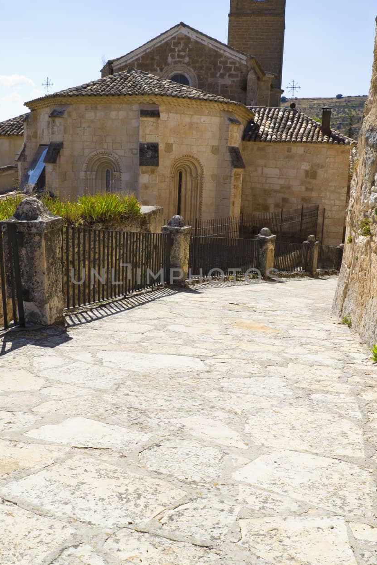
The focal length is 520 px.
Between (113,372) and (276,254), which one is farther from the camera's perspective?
(276,254)

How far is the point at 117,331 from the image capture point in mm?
6351

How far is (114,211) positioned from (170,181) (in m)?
9.93

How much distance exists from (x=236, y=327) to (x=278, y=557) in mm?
4810

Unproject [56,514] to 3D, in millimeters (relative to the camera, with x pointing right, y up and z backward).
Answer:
(-643, -1128, -2546)

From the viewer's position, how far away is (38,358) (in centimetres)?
501

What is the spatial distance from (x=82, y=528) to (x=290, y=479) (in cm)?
124

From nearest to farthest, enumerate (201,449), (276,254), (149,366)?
(201,449) < (149,366) < (276,254)

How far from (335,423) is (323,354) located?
2.00 metres

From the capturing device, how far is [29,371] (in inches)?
182

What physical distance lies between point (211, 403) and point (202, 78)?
78.8ft

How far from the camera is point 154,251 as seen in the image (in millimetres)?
10499

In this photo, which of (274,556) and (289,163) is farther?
(289,163)

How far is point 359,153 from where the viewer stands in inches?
297

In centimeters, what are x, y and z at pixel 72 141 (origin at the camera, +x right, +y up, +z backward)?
(-455, 557, -2035)

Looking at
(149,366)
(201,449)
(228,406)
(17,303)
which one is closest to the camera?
(201,449)

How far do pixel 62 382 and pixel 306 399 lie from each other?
6.75 ft

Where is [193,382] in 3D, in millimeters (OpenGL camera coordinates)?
(43, -885, -4667)

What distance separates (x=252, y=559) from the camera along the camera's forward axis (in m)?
2.33

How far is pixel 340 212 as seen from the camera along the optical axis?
24592mm

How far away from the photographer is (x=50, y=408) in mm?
3833

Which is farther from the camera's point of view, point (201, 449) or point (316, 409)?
point (316, 409)

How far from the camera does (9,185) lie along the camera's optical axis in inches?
1003
